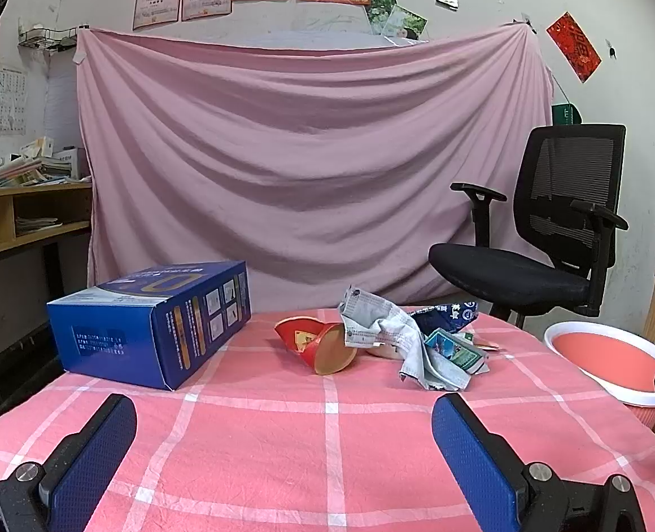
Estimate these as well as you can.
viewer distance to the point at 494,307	36 inches
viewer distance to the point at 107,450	3 inches
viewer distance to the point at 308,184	45 inches
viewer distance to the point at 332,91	44 inches
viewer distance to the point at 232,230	44 inches
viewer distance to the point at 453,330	14 inches
